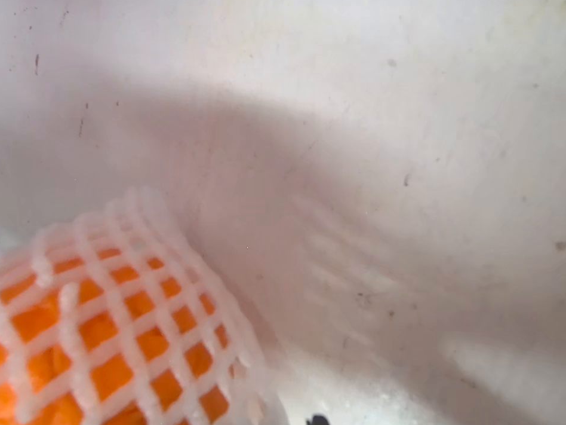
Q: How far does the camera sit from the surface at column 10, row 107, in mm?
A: Approximately 245 mm.
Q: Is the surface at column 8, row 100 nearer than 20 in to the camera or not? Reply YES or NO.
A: YES
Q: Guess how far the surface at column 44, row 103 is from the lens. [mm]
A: The surface at column 44, row 103 sits about 220 mm away.
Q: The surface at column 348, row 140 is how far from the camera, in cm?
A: Roughly 11.6 cm from the viewpoint.
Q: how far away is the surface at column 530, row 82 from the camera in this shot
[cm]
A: Estimated at 9.0 cm.
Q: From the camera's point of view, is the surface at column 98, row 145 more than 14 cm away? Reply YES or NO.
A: YES
